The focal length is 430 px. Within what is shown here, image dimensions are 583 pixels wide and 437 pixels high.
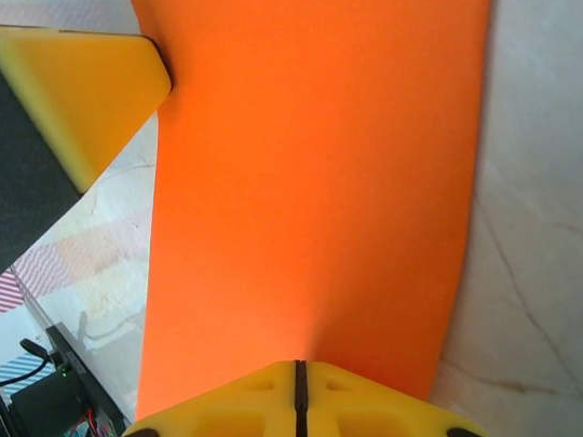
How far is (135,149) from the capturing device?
15.1cm

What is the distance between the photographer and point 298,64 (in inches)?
3.11

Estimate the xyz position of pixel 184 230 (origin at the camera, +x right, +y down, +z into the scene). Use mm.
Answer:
(-32, 4, 127)

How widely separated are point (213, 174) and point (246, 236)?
1.9 cm

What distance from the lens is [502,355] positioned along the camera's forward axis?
0.071m

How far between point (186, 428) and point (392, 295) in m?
0.043

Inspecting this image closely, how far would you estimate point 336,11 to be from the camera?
6.9 cm

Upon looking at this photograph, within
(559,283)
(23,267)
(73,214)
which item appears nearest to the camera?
(559,283)

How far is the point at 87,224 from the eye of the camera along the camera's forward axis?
0.767 feet

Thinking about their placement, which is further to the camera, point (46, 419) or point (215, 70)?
point (46, 419)

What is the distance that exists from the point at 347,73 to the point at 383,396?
5.5cm

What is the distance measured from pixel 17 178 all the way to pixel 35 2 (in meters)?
0.120

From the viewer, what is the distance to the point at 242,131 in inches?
3.82

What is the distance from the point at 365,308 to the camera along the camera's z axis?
86 millimetres

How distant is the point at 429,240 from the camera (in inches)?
2.83

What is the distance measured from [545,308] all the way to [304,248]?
47 mm

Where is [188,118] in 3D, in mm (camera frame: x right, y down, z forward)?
(-27, -27, 113)

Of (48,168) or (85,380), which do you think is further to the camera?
(85,380)

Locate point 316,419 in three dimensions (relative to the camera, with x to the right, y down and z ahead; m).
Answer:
(0.004, 0.031, 0.065)

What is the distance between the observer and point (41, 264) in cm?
41.0

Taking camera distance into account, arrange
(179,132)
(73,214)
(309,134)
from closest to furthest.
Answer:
(309,134), (179,132), (73,214)

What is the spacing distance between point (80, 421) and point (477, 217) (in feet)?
1.623

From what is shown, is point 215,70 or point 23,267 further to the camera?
point 23,267
